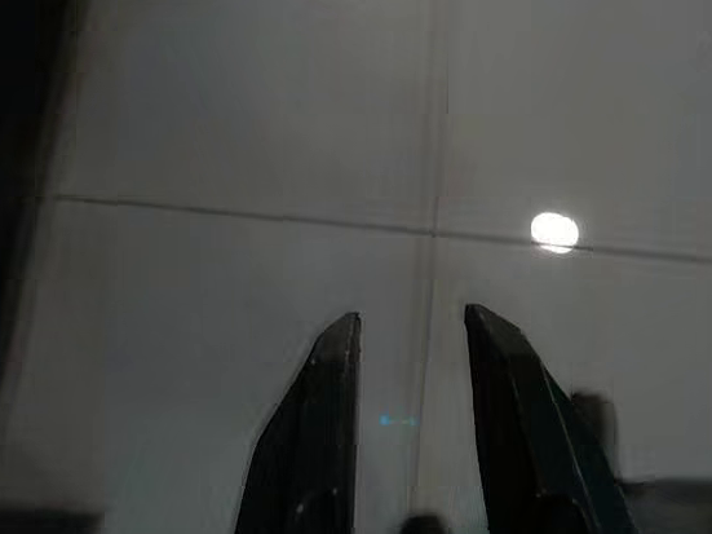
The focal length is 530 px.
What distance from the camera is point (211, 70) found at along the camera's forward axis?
78.6cm

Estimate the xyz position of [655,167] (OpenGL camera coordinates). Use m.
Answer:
(0.446, 0.148, -0.760)

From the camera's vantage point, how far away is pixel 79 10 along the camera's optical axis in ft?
2.600

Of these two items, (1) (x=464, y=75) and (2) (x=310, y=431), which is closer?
(2) (x=310, y=431)

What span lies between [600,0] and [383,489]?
78.1 centimetres

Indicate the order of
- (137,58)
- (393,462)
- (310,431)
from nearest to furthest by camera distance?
(310,431)
(393,462)
(137,58)

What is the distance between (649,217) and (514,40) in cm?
32.8

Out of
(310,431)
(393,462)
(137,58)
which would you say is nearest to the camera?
(310,431)

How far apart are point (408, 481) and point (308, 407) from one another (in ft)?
1.876

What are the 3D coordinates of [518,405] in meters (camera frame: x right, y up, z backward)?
(0.024, -0.021, -0.078)

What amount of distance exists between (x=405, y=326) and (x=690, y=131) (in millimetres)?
545

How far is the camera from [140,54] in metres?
0.790

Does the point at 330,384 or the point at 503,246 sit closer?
the point at 330,384

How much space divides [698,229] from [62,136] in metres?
0.946

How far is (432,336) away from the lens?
63.7 centimetres

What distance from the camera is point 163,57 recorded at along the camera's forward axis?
790 millimetres

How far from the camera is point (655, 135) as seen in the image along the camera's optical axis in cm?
76.7

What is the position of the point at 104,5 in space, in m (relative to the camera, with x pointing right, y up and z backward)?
(-0.384, 0.399, -0.797)

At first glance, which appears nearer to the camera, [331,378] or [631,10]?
[331,378]

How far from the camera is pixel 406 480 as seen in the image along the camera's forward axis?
0.601 m

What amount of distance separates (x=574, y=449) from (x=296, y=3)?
0.845 meters

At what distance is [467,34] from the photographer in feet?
2.488

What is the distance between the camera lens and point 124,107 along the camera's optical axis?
2.559ft
